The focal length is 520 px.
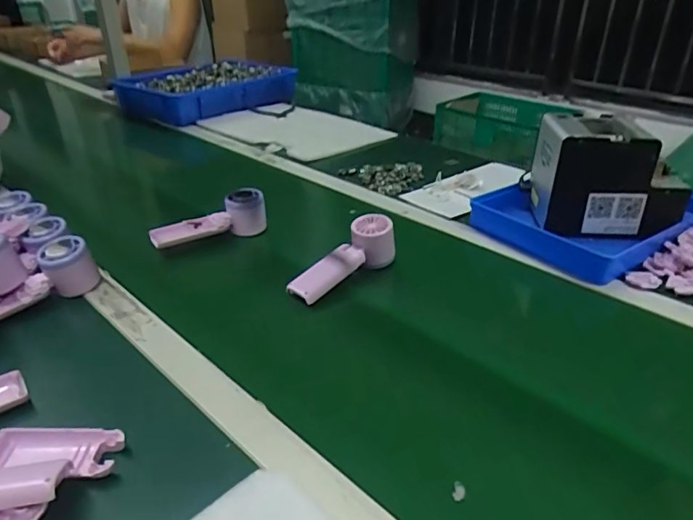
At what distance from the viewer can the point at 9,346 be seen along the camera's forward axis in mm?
575

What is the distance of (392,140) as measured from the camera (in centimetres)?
118.6

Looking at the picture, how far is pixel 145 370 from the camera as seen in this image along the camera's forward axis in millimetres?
531

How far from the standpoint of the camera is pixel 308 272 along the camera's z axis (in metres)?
0.653

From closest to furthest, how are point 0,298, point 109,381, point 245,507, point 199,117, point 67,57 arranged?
point 245,507 < point 109,381 < point 0,298 < point 199,117 < point 67,57

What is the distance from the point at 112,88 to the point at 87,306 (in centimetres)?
118.3

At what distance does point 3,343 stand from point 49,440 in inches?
7.96

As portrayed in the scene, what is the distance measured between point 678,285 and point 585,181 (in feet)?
0.569

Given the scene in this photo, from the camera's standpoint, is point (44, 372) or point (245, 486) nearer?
point (245, 486)

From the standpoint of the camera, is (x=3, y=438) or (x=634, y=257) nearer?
(x=3, y=438)

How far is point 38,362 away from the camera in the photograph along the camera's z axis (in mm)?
561

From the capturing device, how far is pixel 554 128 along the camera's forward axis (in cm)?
77.9

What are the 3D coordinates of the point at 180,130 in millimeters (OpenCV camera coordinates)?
(-427, -334, 1348)

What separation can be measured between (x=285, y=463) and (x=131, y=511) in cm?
11.9

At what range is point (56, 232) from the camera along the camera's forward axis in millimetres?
683

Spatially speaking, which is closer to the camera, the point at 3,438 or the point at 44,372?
the point at 3,438

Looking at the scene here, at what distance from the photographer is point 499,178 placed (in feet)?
3.104

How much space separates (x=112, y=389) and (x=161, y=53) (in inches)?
79.93

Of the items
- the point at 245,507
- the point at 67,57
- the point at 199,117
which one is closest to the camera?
the point at 245,507

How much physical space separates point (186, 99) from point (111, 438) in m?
1.044

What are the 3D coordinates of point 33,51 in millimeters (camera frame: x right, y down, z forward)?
(-1449, -966, 2422)

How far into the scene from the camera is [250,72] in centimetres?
156.2

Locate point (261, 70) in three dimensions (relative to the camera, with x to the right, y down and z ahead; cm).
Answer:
(-26.1, -58.4, 161.7)
